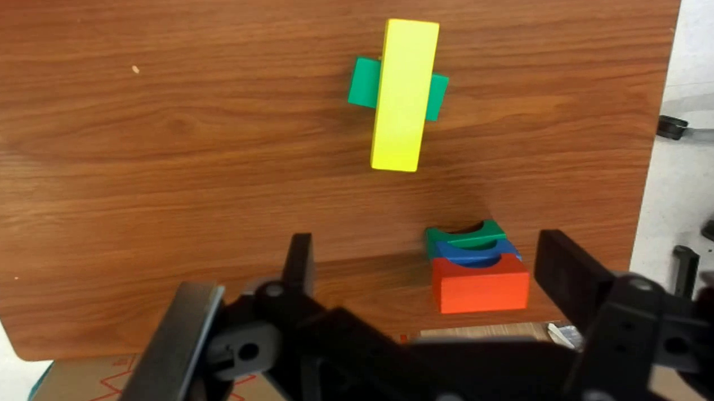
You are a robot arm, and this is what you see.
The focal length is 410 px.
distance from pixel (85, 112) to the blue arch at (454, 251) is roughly 12 inches
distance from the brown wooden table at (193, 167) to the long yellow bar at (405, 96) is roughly 8 inches
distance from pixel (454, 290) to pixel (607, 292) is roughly 7 inches
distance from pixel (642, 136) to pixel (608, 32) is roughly 4 inches
